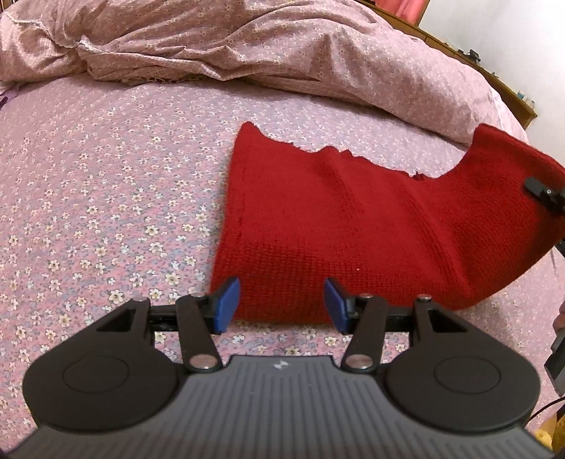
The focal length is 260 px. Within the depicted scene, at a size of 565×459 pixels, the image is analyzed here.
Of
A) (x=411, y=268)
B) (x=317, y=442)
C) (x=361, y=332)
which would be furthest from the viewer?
(x=411, y=268)

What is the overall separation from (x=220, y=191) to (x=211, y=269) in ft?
0.318

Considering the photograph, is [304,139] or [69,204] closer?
[69,204]

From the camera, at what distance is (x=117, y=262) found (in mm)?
191

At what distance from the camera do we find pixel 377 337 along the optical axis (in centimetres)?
7.1

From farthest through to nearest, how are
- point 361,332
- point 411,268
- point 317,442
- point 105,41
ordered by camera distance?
point 105,41 → point 411,268 → point 361,332 → point 317,442

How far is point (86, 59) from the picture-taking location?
1.095 feet

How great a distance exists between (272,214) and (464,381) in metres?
0.188

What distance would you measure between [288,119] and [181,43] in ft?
0.812

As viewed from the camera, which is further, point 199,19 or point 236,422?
point 199,19

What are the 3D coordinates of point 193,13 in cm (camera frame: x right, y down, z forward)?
(-15.5, -36.4, 33.6)

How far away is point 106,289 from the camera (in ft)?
0.570

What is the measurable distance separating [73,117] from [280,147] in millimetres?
336

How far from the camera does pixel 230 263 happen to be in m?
0.182

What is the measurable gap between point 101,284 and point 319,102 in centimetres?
47.6

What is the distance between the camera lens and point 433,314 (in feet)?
0.275

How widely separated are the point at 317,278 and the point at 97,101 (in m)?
0.445

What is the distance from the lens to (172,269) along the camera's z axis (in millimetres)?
204

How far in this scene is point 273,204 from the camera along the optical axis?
0.228m

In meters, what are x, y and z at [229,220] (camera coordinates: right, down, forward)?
(-0.041, -0.002, 0.203)

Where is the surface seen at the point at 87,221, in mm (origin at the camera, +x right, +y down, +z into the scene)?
(-187, -1, 204)

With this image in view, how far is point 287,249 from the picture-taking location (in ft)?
0.628

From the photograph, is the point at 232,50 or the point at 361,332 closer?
the point at 361,332
